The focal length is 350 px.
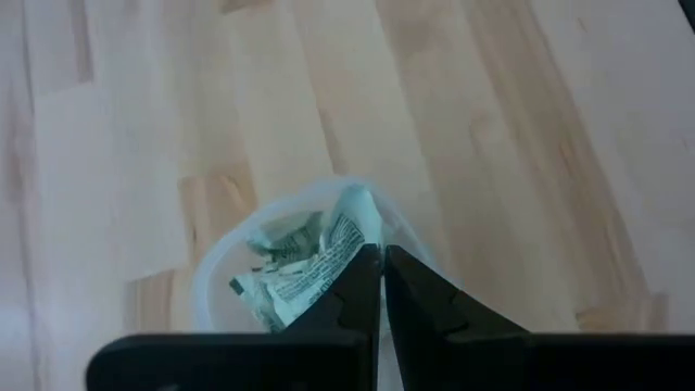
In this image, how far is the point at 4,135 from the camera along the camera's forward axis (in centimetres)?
21.8

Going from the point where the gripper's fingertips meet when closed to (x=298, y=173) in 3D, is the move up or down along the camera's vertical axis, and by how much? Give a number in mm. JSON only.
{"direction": "up", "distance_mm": 33}

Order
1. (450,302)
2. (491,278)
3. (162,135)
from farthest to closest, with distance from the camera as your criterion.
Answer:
(162,135)
(491,278)
(450,302)

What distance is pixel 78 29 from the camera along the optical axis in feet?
0.730

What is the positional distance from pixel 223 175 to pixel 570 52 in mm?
192

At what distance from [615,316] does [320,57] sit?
0.630ft

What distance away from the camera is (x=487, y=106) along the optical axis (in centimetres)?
17.8

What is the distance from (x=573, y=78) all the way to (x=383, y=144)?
0.328 feet

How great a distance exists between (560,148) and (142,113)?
0.752 ft

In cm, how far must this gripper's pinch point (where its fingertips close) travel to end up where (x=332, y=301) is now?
4.3

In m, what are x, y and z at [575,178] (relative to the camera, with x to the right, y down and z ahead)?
(0.107, -0.010, 0.166)

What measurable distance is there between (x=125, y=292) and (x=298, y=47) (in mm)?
166

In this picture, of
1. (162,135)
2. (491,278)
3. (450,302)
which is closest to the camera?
(450,302)

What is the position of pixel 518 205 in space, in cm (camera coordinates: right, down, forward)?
(8.0, 0.3, 16.8)

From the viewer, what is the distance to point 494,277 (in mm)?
165

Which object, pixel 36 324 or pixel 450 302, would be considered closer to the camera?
pixel 450 302

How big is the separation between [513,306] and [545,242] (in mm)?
34

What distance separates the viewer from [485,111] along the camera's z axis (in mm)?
177

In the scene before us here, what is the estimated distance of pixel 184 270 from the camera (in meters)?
0.187

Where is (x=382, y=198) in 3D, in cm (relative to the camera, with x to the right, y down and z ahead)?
(1.6, 0.0, 17.5)

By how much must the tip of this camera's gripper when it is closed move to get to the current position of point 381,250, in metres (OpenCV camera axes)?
(0.000, -0.003, 0.000)

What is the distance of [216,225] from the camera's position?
0.618ft

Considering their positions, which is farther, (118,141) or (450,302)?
(118,141)

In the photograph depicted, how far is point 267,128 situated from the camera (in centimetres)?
19.3

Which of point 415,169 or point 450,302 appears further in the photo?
point 415,169

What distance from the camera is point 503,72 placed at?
0.179 m

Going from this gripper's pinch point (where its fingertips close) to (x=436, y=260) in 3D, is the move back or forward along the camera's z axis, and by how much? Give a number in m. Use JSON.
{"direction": "forward", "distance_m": 0.060}
